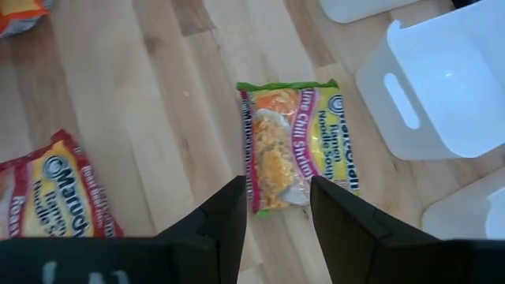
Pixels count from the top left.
The left/right gap between the gripper fingers and the green-trimmed packet at (296, 146) measures 3 cm right.
In the gripper's forward direction, the gap from the tips to the green-trimmed packet at (296, 146) measures 14 cm.
